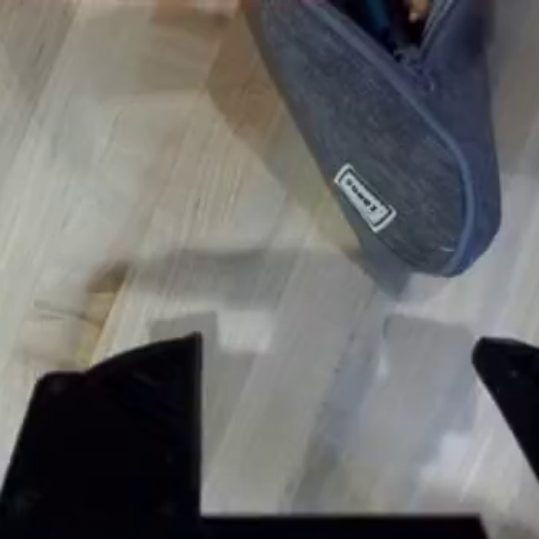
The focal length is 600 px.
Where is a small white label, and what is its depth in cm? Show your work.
Position in the image: (379, 214)
Endpoints: (337, 173), (387, 223)
Apparent size = sqrt((387 - 337)^2 + (223 - 173)^2) = 71 px
Actual size: about 3.8 cm
Depth = focal length * actual size / apparent size = 600 * 3.8 / 71 = 32.1 cm
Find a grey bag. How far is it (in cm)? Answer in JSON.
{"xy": [391, 104], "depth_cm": 27.6}
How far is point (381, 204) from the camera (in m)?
0.312
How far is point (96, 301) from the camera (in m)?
0.365
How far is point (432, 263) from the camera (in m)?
0.315
